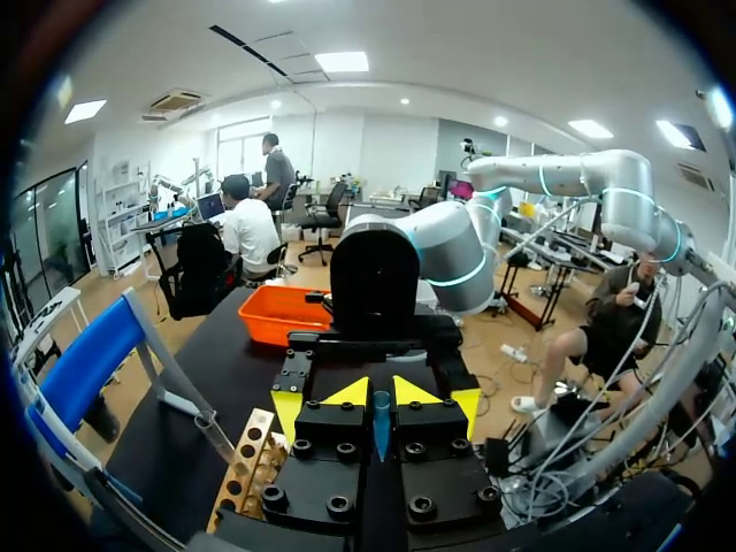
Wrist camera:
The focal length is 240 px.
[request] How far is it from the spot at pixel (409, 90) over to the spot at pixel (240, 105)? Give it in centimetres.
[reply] As the crow flies, the spot at pixel (409, 90) to the spot at pixel (240, 105) is 292.1 cm.
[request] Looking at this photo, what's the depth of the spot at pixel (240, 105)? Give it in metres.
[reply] The camera sees the spot at pixel (240, 105) at a depth of 2.870 m.
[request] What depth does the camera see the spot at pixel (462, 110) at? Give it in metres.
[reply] The camera is separated from the spot at pixel (462, 110) by 3.322 m.
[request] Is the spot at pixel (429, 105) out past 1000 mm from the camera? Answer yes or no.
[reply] Yes
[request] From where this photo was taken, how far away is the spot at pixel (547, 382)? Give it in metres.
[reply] The spot at pixel (547, 382) has a depth from the camera of 1.149 m.
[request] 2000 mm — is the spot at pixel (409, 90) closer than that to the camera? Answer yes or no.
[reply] No
